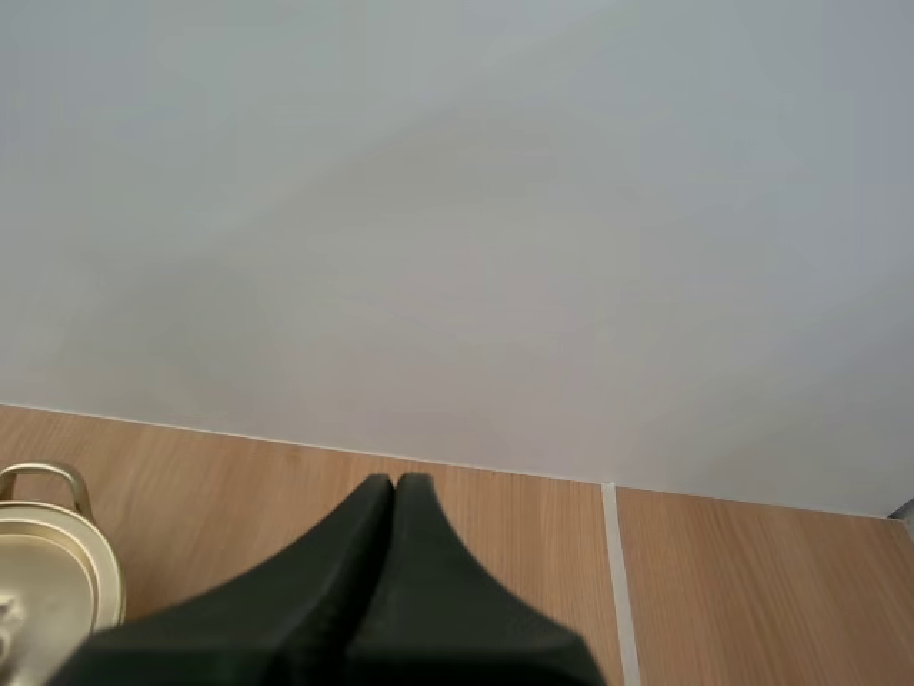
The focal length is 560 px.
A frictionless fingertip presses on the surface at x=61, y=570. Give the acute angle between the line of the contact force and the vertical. about 2 degrees
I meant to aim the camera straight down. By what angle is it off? about 46 degrees
